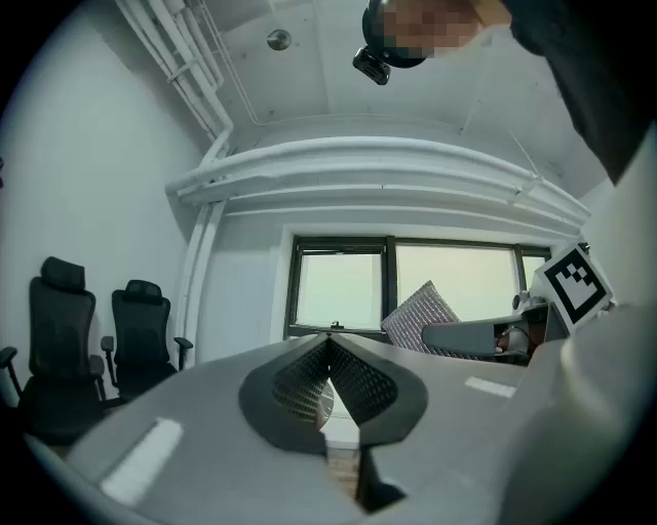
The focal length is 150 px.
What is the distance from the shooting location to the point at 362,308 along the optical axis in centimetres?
135.6

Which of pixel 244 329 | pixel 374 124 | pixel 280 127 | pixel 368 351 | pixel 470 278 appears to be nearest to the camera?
pixel 368 351

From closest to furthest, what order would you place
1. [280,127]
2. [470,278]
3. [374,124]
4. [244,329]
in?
[244,329] → [470,278] → [374,124] → [280,127]

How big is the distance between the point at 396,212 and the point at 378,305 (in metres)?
0.82

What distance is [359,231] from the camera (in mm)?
1345

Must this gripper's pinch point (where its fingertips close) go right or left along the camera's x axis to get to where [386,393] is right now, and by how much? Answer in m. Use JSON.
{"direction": "right", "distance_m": 0.018}

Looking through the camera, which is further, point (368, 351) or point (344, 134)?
point (344, 134)

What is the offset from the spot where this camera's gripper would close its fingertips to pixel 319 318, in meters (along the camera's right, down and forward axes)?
(-0.086, 0.494, 1.282)

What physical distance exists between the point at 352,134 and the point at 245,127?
4.543 feet

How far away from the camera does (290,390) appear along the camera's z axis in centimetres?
6.5

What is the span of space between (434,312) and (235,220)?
172.4 cm

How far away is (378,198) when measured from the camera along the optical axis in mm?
1232

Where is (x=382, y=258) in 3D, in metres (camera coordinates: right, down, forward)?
(0.501, -0.011, 1.382)

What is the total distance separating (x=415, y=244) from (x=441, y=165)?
0.79 meters

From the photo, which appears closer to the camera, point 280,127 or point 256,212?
point 256,212

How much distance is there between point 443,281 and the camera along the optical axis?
1267 millimetres

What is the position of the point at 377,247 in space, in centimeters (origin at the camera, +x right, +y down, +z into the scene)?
(45.6, -11.7, 139.4)

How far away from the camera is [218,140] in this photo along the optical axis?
3.524 ft

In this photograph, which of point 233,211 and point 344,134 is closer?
point 344,134

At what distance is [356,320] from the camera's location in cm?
133.7

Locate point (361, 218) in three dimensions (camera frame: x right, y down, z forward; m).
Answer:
(0.270, -0.332, 1.199)

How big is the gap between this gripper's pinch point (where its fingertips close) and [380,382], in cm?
5.3

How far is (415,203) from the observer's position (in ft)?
3.84

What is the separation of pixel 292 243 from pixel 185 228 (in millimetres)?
1209

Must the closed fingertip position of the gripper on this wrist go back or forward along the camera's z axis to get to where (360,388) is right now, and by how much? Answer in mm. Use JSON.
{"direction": "back", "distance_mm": 39}

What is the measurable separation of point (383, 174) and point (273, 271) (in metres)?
1.07

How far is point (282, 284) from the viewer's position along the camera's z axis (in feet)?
4.21
